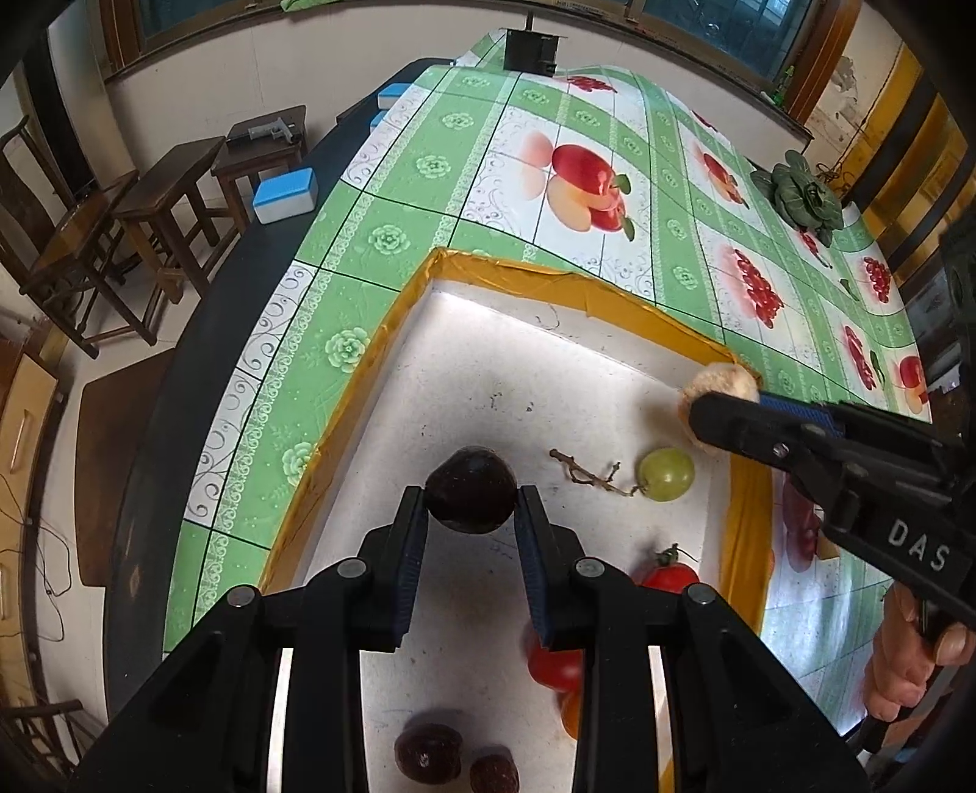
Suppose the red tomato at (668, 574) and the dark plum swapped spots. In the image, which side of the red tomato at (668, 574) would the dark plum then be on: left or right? right
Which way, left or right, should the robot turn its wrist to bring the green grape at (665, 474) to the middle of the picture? right
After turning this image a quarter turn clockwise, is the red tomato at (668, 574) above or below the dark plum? below
